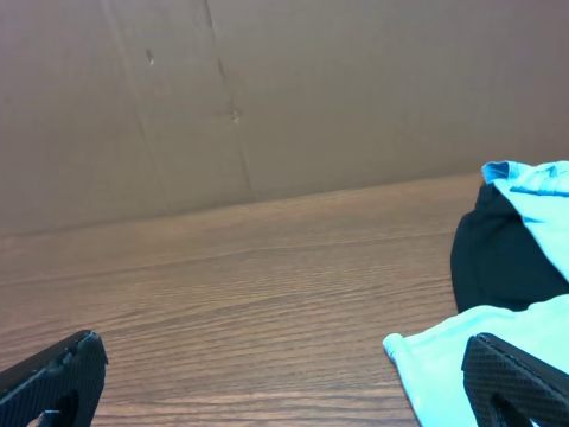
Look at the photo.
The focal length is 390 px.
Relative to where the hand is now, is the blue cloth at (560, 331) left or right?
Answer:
right
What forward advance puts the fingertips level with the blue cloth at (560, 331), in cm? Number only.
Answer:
15.9
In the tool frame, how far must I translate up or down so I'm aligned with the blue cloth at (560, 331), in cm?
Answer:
down: 13.5
